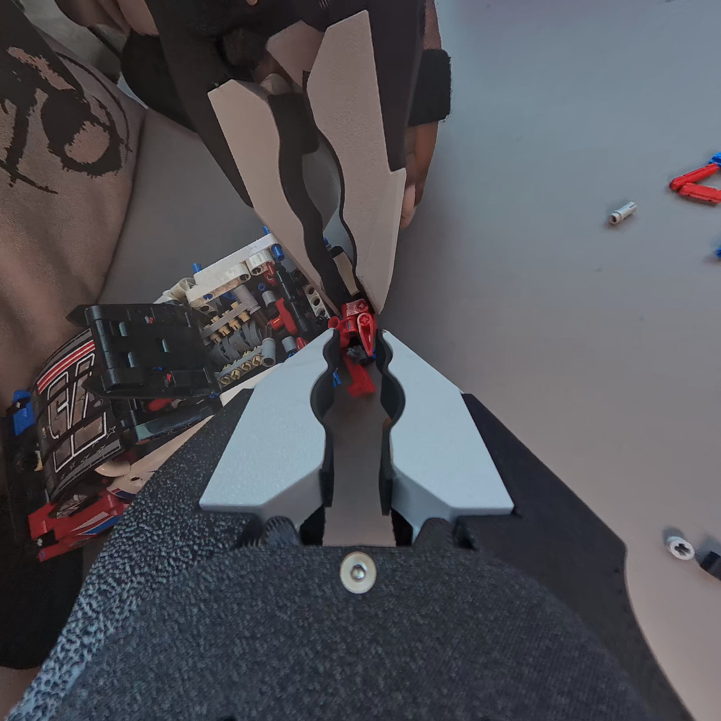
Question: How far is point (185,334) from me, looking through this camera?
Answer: 6.3 inches

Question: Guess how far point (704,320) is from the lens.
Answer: 5.1 inches

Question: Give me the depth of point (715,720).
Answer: 4.6 inches

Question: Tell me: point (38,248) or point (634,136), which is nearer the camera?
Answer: Point (634,136)

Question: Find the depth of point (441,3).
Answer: 7.4 inches

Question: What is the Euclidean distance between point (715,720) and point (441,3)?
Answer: 14.8 inches

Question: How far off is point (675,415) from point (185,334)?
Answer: 9.2 inches

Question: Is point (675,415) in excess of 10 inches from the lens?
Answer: No

